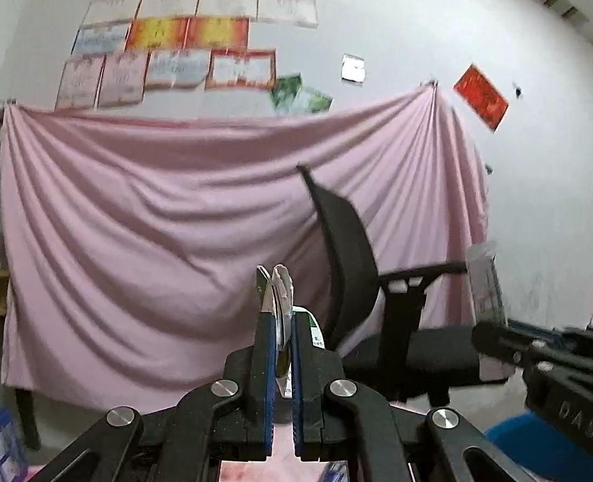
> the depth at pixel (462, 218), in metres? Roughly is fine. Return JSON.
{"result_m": 1.2}
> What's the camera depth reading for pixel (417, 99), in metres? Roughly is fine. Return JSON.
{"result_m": 1.4}
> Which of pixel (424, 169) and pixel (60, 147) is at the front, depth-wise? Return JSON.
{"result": "pixel (60, 147)"}
